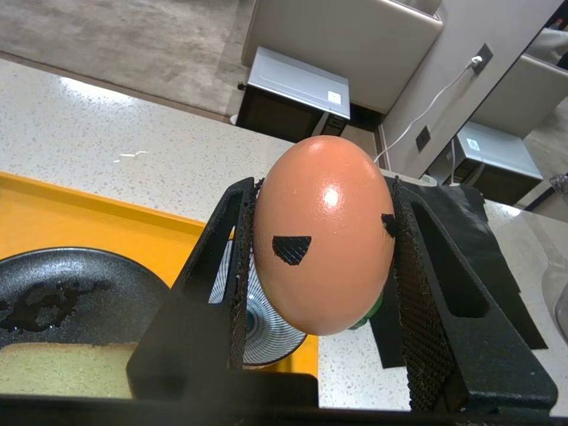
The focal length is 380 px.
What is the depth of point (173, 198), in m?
0.434
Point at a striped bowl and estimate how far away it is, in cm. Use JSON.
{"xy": [275, 339], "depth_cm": 31.7}
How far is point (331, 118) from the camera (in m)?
1.691
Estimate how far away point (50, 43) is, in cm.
174.5
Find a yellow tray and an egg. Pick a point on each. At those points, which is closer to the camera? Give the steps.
Yellow tray: at (28, 215), depth ≈ 36.4 cm
Egg: at (325, 213), depth ≈ 9.5 cm
Depths: 9.5 < 36.4
Answer: egg
